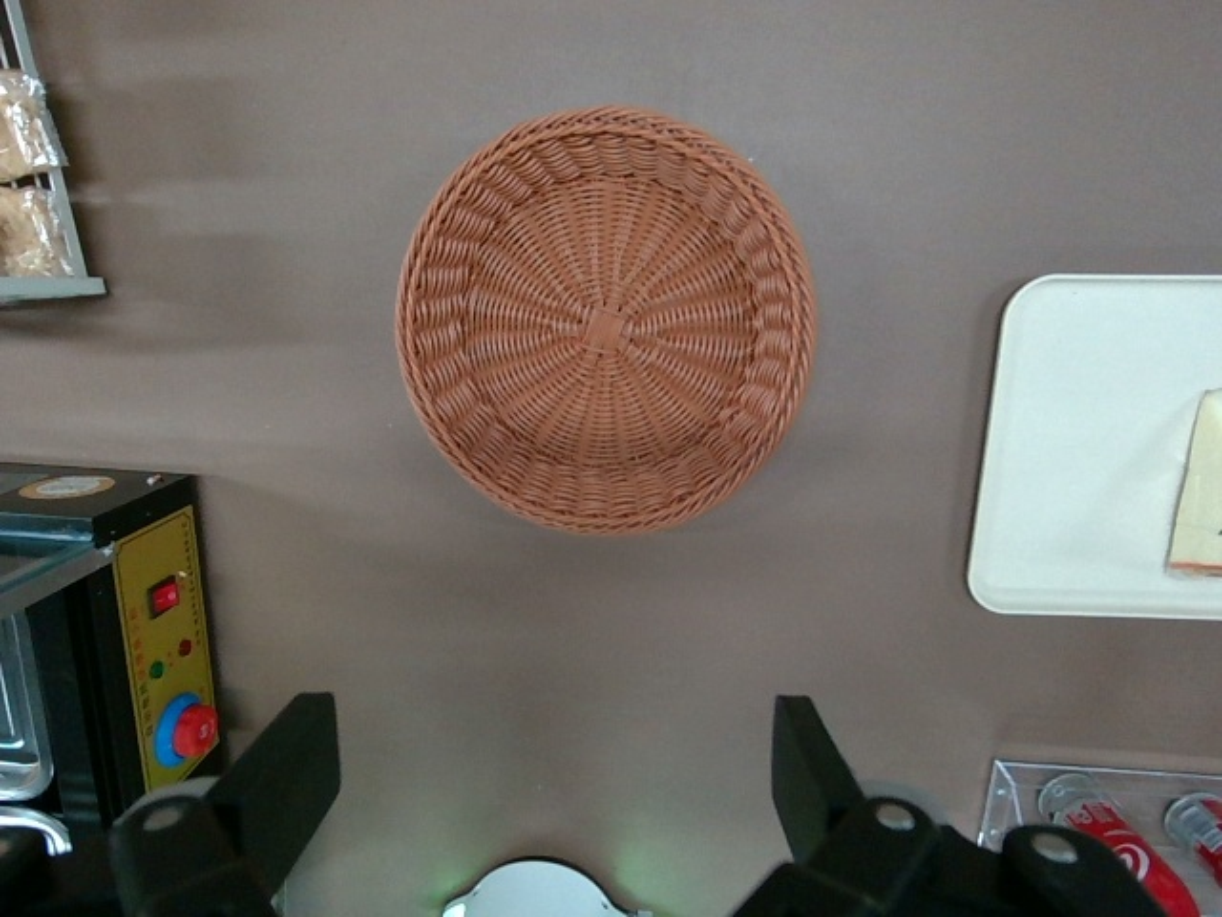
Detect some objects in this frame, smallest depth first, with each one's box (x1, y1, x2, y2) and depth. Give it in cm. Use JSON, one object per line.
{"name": "round wicker basket", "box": [395, 107, 815, 533], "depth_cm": 55.1}
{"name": "white rectangular tray", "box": [968, 275, 1222, 619], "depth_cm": 55.2}
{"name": "red soda can", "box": [1039, 774, 1201, 917], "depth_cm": 62.9}

